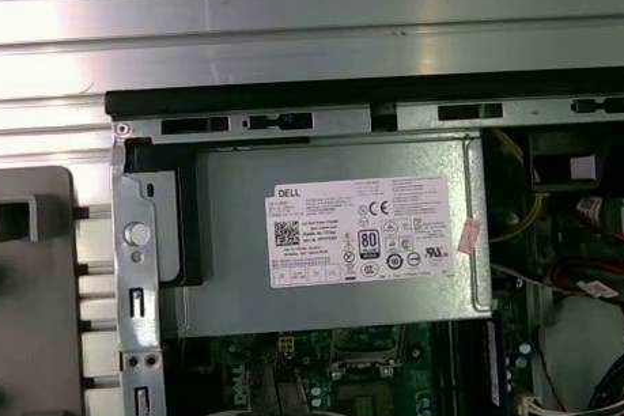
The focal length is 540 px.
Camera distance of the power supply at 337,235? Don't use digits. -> Nine inches
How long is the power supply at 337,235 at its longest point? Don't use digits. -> Five inches
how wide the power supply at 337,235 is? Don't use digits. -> Three inches
